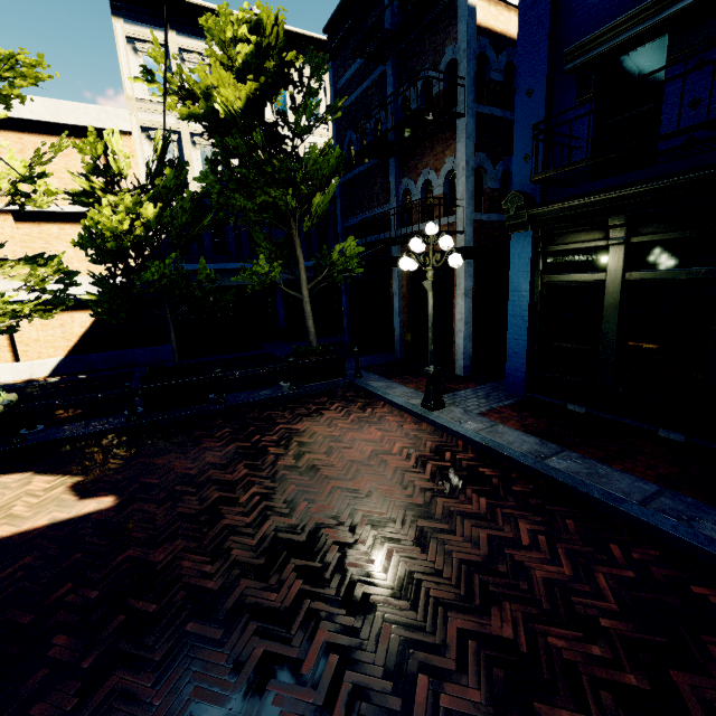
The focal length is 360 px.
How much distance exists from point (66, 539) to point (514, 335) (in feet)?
27.1

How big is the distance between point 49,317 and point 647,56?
1146 cm

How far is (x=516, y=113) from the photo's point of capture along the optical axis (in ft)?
23.5

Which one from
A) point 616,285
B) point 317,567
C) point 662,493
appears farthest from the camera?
point 616,285

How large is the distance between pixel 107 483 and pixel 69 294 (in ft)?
14.9

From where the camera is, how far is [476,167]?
9.08 metres

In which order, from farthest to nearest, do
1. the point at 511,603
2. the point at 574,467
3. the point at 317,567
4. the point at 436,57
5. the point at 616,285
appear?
1. the point at 436,57
2. the point at 616,285
3. the point at 574,467
4. the point at 317,567
5. the point at 511,603

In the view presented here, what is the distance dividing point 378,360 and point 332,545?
8469 mm

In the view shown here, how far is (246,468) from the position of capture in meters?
5.74

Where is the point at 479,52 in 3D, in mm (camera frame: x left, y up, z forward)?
(-2903, 7318, 8562)

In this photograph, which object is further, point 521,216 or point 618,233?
point 521,216

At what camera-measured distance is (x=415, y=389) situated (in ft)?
29.1

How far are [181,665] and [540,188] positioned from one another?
8.59 meters

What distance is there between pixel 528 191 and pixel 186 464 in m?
8.18

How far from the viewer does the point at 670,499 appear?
4211 mm

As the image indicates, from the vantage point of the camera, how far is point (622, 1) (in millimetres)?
5605

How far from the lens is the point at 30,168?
666cm

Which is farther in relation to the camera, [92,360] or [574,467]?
[92,360]

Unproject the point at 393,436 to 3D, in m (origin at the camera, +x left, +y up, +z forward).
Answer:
(-0.65, -1.45, 6.59)

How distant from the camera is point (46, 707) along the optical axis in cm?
254

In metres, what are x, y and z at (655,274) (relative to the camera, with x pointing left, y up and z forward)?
(-4.69, 1.32, 5.65)

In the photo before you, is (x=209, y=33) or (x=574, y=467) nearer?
(x=574, y=467)

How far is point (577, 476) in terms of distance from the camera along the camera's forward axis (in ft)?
15.7
